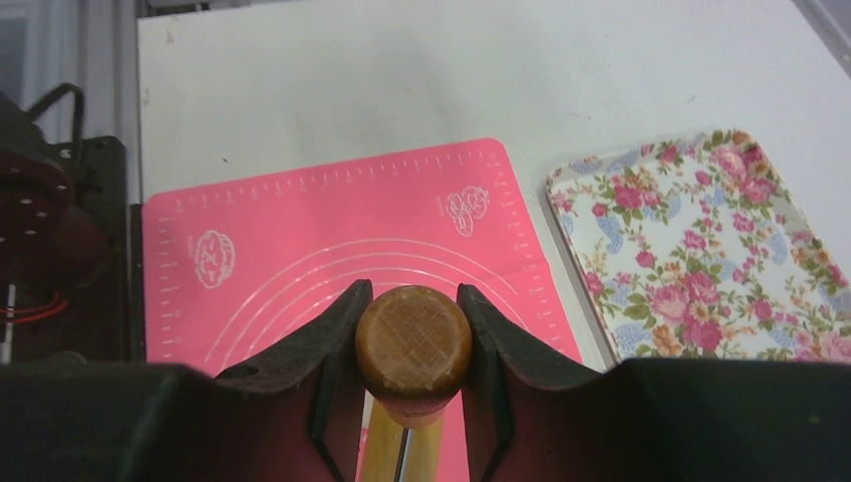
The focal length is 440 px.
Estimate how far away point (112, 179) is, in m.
0.339
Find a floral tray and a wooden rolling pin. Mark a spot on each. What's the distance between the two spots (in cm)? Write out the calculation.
Floral tray: at (717, 283), depth: about 35.3 cm
Wooden rolling pin: at (411, 336), depth: about 9.6 cm
Offset across the image: about 24.4 cm
Depth offset = 35.3 - 9.6 = 25.7 cm
Straight-line distance = sqrt(offset across the image^2 + depth offset^2) = sqrt(24.4^2 + 25.7^2) = 35.4 cm
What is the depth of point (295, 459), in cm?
6.2
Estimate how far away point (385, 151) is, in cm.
37.9
